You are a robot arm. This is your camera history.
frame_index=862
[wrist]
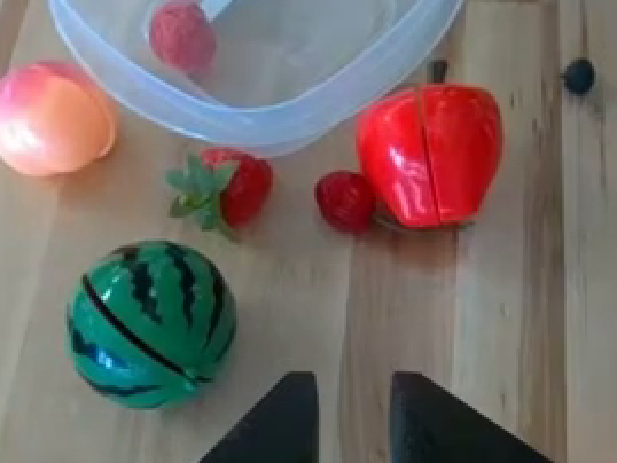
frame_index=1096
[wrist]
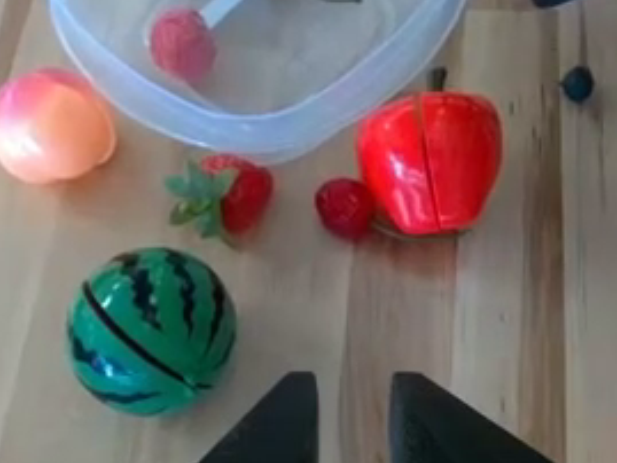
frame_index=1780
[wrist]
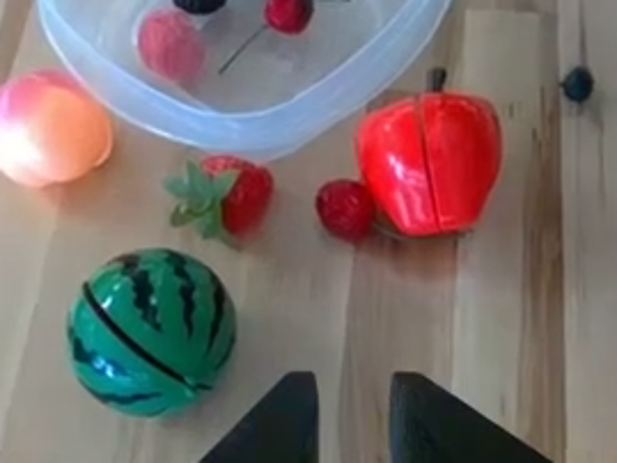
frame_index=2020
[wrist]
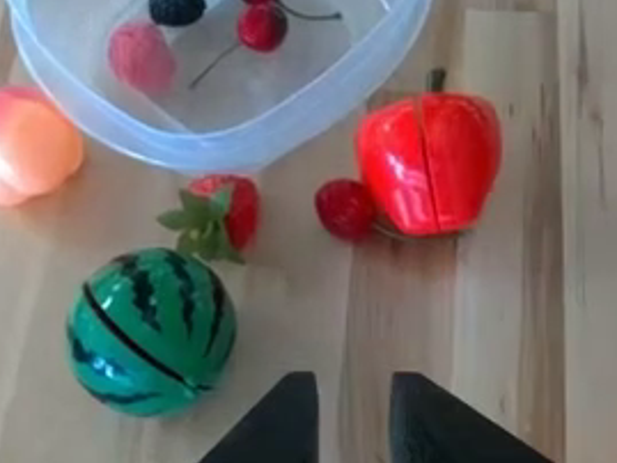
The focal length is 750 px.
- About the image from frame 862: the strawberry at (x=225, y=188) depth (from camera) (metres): 0.304
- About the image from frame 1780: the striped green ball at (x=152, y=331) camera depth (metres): 0.251
